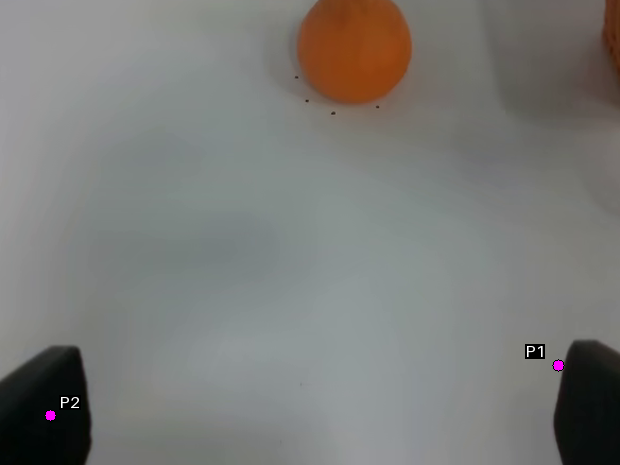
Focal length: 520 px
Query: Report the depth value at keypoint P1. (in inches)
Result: 12.0
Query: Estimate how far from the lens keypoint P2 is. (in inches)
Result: 3.5
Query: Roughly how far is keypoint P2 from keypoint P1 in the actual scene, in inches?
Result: 11.3
